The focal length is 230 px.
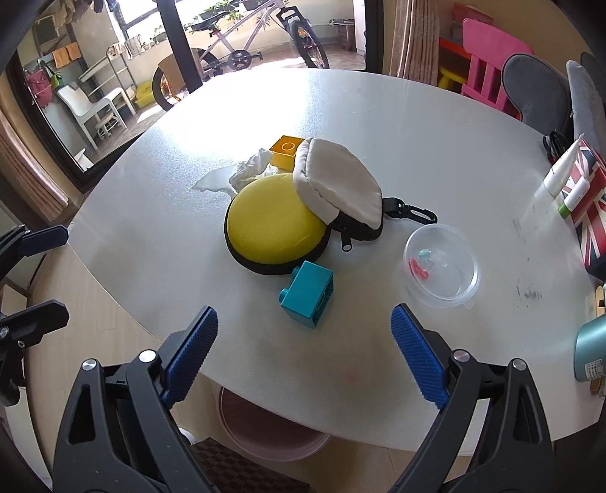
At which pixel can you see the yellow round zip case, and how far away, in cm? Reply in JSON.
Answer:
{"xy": [275, 231], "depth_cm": 14.9}

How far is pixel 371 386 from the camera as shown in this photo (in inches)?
4.90

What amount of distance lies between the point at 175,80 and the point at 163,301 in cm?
156.9

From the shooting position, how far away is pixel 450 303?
13.1 centimetres

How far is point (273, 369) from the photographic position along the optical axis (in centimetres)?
13.8

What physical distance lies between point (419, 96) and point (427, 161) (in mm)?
198

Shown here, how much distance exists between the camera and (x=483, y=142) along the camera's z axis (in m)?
0.23

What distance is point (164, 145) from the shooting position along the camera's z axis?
0.31m

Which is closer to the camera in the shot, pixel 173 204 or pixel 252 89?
pixel 173 204

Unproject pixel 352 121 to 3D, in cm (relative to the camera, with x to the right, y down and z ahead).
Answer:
(6.4, -16.0, 26.6)

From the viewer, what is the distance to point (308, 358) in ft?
0.46

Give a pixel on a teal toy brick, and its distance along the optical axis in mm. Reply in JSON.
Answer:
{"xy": [309, 294], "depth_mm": 129}

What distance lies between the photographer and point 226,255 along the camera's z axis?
187mm

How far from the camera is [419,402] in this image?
0.369 ft

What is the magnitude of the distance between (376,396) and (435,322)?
0.214 feet

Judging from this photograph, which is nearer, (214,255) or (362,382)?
(362,382)

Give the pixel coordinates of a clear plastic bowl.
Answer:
(441, 266)

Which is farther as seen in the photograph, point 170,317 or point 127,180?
point 127,180

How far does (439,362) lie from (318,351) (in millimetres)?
89

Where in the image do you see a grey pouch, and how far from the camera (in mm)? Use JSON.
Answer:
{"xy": [339, 186], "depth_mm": 150}

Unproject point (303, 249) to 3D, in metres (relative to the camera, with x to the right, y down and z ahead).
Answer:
(0.000, 0.002, 0.147)
